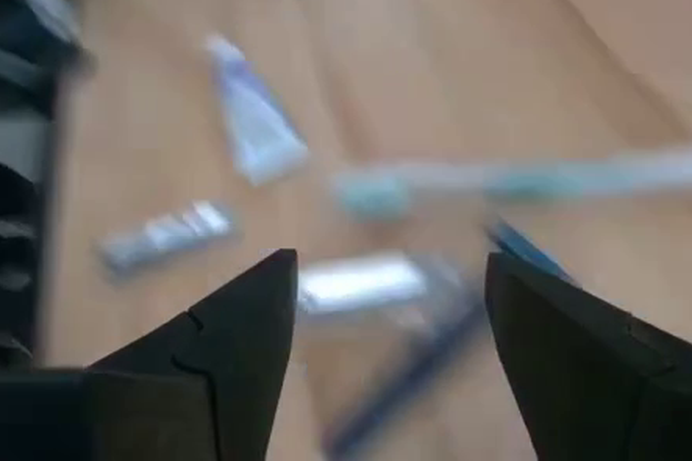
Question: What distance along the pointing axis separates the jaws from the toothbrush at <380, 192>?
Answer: Estimated 12.5 cm.

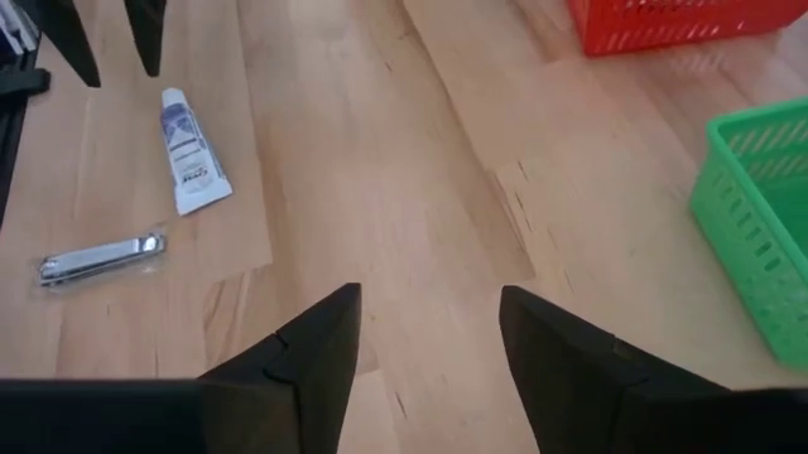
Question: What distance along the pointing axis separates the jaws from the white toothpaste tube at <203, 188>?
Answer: Estimated 16.8 cm.

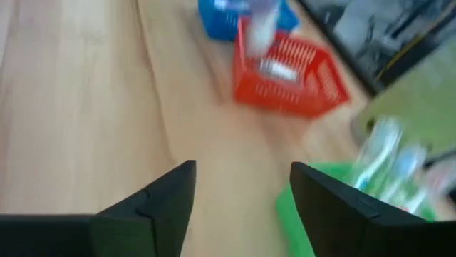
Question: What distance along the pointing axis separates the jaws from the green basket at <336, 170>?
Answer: Estimated 9.2 cm.

